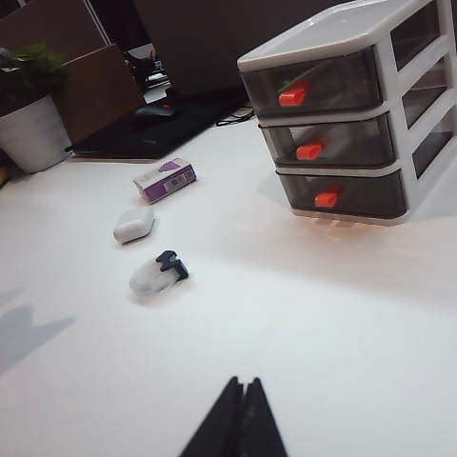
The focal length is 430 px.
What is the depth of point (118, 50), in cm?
110.6
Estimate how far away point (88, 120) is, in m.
1.09
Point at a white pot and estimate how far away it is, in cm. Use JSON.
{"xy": [30, 133], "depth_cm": 94.3}
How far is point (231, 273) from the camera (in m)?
0.40
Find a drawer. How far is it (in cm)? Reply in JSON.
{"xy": [369, 197], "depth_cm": 37.8}
